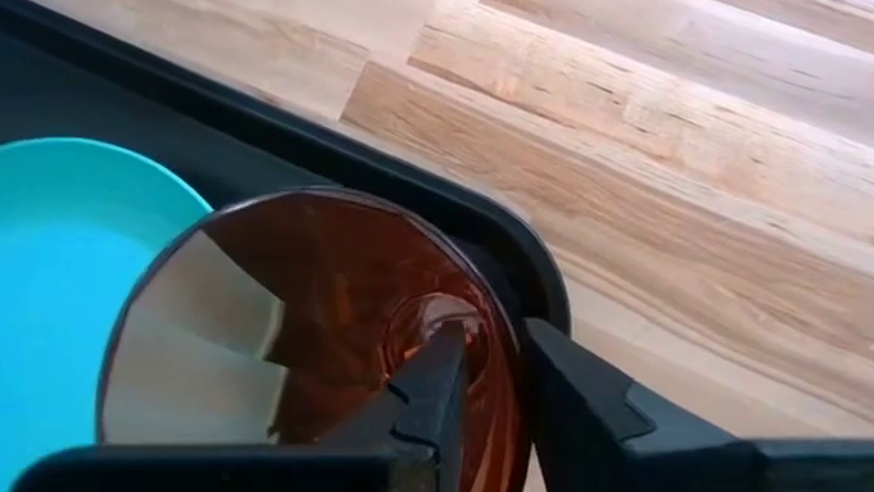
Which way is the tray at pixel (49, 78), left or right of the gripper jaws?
Left

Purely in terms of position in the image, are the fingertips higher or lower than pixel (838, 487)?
Higher

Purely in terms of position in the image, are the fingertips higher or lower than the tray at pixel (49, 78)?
Lower

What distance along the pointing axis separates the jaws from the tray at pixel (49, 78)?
About 22.1 cm

